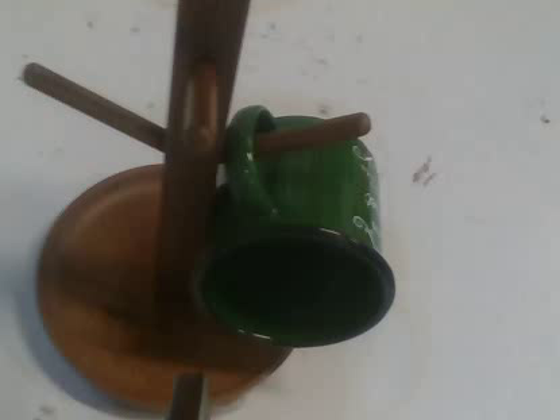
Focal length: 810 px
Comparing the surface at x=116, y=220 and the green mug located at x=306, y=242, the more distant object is the surface at x=116, y=220.
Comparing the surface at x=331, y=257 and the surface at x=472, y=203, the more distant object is the surface at x=472, y=203.
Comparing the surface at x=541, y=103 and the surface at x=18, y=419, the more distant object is the surface at x=541, y=103.
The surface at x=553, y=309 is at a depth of 49.2 cm.
